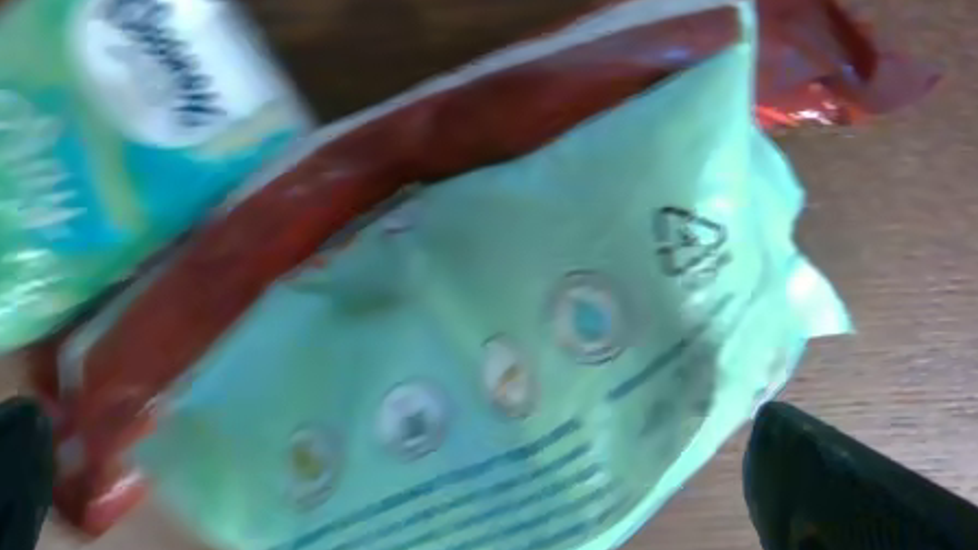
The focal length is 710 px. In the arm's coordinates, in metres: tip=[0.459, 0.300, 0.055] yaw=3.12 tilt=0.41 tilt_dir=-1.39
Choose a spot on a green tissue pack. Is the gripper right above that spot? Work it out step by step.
Green tissue pack: at (62, 116)
Where the gripper would land: (399, 416)
Error right in the image: about -0.065 m
Error up in the image: about 0.046 m
Image right, in the arm's axes = (cos(yaw), sin(yaw)) = (cos(3.12), sin(3.12)) = (-1.000, 0.022)
Image up, in the arm's axes = (-sin(yaw), cos(yaw)) = (-0.022, -1.000)
Move = error right * image right + error up * image up = -0.065 * (-1.000, 0.022) + 0.046 * (-0.022, -1.000) = (0.064, -0.047) m
Goal = tip + move = (0.459, 0.300) + (0.064, -0.047) = (0.523, 0.253) m
Distance to move = sqrt(0.064^2 + (-0.047)^2) = 0.079 m
Lined up (within 0.02 m)? 0.079 >= 0.02, so no
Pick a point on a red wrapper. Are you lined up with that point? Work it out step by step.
Red wrapper: at (337, 193)
Where the gripper would land: (399, 416)
Error right in the image: about -0.012 m
Error up in the image: about 0.032 m
Image right, in the arm's axes = (cos(yaw), sin(yaw)) = (cos(3.12), sin(3.12)) = (-1.000, 0.022)
Image up, in the arm's axes = (-sin(yaw), cos(yaw)) = (-0.022, -1.000)
Move = error right * image right + error up * image up = -0.012 * (-1.000, 0.022) + 0.032 * (-0.022, -1.000) = (0.011, -0.032) m
Goal = tip + move = (0.459, 0.300) + (0.011, -0.032) = (0.470, 0.268) m
Distance to move = sqrt(0.011^2 + (-0.032)^2) = 0.034 m
Lined up (within 0.02 m)? 0.034 >= 0.02, so no
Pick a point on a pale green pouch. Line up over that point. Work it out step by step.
Pale green pouch: at (553, 332)
Where the gripper would land: (399, 416)
Error right in the image: about 0.022 m
Error up in the image: about 0.014 m
Image right, in the arm's axes = (cos(yaw), sin(yaw)) = (cos(3.12), sin(3.12)) = (-1.000, 0.022)
Image up, in the arm's axes = (-sin(yaw), cos(yaw)) = (-0.022, -1.000)
Move = error right * image right + error up * image up = 0.022 * (-1.000, 0.022) + 0.014 * (-0.022, -1.000) = (-0.022, -0.014) m
Goal = tip + move = (0.459, 0.300) + (-0.022, -0.014) = (0.437, 0.286) m
Distance to move = sqrt((-0.022)^2 + (-0.014)^2) = 0.026 m
Lined up to begin with (within 0.02 m)? 0.026 >= 0.02, so no
